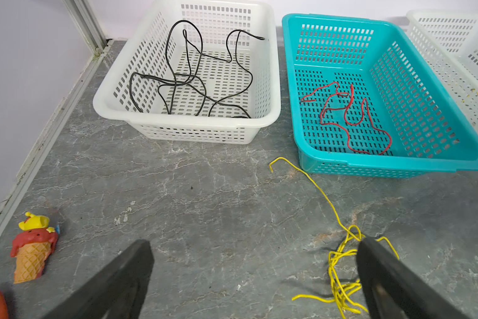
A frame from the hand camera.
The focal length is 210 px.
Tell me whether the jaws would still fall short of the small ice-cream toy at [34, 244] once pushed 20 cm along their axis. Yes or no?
No.
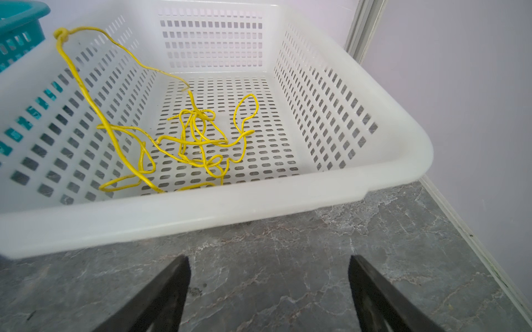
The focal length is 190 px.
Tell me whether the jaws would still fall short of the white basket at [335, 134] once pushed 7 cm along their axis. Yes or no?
Yes.
